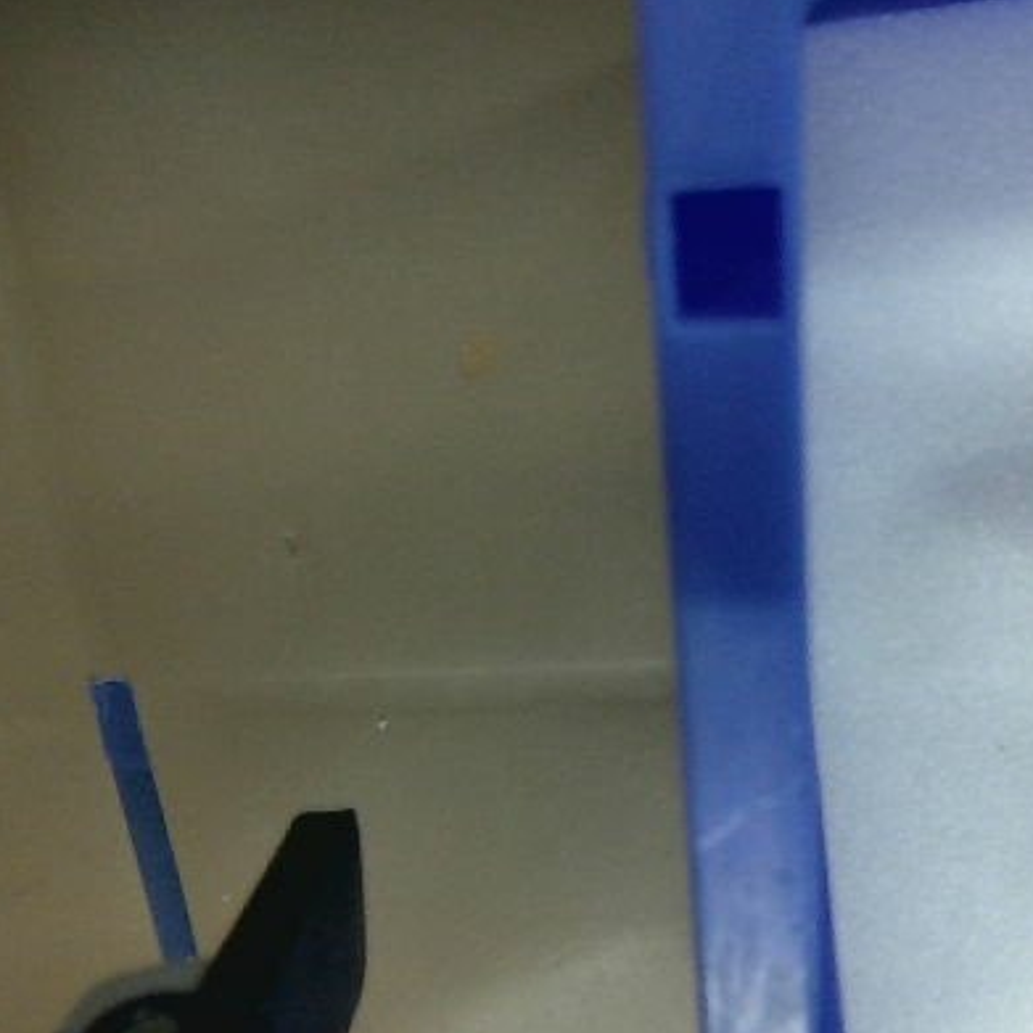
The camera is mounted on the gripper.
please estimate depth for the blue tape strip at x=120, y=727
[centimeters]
27.2cm.
